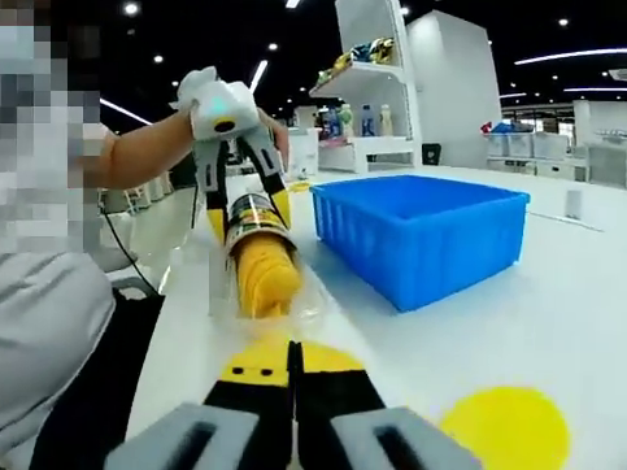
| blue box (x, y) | (427,234) |
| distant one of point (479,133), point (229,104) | point (479,133) |
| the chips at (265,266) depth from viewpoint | 18 centimeters |
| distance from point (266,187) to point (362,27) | 166 centimeters |
